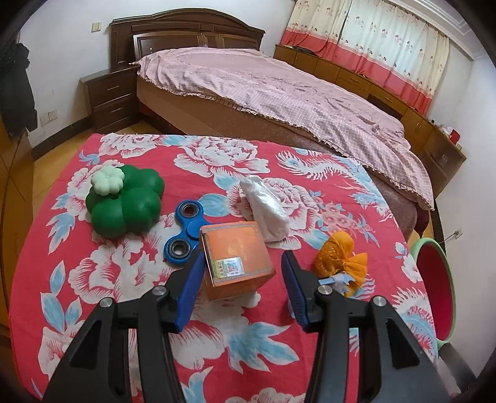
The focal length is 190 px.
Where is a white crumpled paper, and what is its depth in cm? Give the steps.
Location: (263, 208)
Edges: (252, 176), (282, 240)
Span in pixels = sqrt((282 - 252)^2 + (240 - 176)^2) = 71 px
Real span ≈ 7.3 cm
Distance from the camera = focal length * real span / span in pixels = 190 * 7.3 / 71 = 19.5 cm
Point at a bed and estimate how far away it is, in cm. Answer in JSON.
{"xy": [279, 93], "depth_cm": 73.3}
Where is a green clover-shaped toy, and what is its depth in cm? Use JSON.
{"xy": [124, 201], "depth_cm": 15.7}
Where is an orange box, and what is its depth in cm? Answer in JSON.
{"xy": [237, 260], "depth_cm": 11.8}
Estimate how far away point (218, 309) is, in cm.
13.8
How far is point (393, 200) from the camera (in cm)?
51.3
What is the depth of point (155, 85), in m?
0.92
